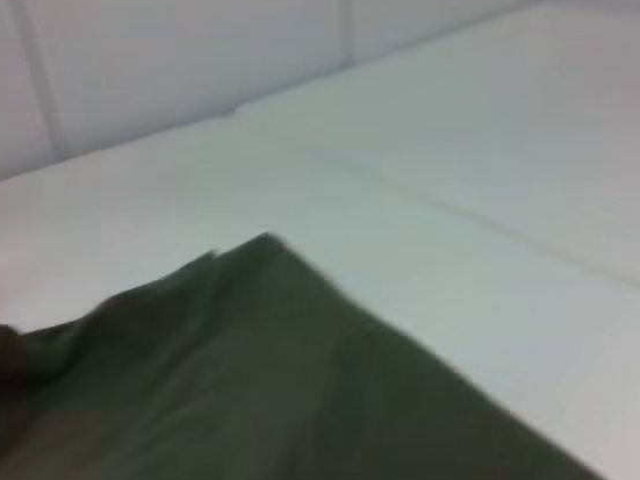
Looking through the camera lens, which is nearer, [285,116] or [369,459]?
[369,459]

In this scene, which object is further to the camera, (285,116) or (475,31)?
(475,31)

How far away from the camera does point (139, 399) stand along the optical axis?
0.398m

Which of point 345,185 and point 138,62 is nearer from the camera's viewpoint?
point 345,185

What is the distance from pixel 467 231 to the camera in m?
0.532

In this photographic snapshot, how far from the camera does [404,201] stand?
589 millimetres

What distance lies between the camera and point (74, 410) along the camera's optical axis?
0.395 meters

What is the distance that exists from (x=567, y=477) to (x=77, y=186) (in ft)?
1.789

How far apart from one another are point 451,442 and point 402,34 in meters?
0.743

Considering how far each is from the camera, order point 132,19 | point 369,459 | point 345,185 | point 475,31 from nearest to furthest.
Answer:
point 369,459, point 345,185, point 132,19, point 475,31

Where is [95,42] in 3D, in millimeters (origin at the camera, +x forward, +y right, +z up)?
(748, -234, 207)

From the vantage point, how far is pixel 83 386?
41.0 centimetres

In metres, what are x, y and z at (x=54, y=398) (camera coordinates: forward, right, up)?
(0.403, -0.150, -0.089)

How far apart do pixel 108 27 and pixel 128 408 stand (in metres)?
0.491

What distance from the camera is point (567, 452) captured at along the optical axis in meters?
0.336

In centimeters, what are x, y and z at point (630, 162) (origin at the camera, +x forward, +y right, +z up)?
(60.2, 26.4, 6.6)

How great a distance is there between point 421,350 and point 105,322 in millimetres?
196

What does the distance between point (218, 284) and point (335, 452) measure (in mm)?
166

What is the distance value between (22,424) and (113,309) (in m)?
0.091

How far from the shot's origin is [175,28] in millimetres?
791

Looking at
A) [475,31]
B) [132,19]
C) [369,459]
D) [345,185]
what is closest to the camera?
[369,459]

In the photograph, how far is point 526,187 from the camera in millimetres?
585

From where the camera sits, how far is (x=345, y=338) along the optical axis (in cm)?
42.8
